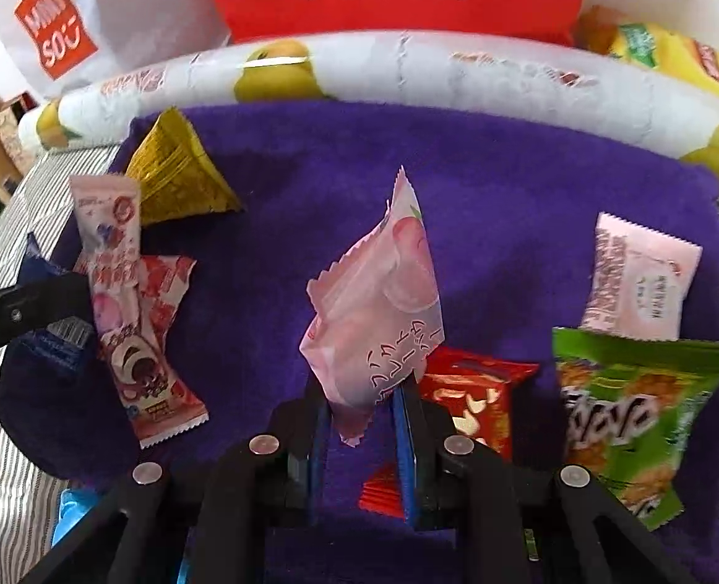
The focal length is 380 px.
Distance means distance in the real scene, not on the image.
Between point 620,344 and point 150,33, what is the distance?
0.323 metres

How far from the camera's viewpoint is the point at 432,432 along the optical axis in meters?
0.087

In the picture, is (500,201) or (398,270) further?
(500,201)

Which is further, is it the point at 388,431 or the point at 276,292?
the point at 276,292

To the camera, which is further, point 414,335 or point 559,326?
point 559,326

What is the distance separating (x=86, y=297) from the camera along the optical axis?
134mm

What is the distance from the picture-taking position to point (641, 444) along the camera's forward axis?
77 mm

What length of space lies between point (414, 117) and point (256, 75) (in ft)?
0.283

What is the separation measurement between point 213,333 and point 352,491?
9.4 centimetres

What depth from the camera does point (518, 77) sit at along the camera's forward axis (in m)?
0.141

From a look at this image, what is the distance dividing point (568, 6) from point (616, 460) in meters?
0.207

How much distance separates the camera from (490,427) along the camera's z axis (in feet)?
0.373

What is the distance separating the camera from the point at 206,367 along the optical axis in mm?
163

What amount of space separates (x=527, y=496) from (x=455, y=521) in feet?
0.052

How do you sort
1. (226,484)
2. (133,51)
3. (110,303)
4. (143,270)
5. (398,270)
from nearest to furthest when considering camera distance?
(226,484) < (398,270) < (110,303) < (143,270) < (133,51)

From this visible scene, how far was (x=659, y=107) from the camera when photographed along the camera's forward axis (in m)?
0.123

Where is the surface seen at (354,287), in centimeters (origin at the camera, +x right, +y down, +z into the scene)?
(-0.1, -0.1, 9.5)

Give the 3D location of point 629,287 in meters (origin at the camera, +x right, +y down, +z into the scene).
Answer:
(0.111, -0.001, 0.129)

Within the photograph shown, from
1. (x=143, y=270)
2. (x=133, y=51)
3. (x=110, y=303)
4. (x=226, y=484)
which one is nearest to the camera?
(x=226, y=484)

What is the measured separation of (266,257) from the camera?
183mm

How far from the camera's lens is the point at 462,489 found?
0.071 meters

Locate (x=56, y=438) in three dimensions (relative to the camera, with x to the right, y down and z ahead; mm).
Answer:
(-140, 70, 126)

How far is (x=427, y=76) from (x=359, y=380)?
137mm
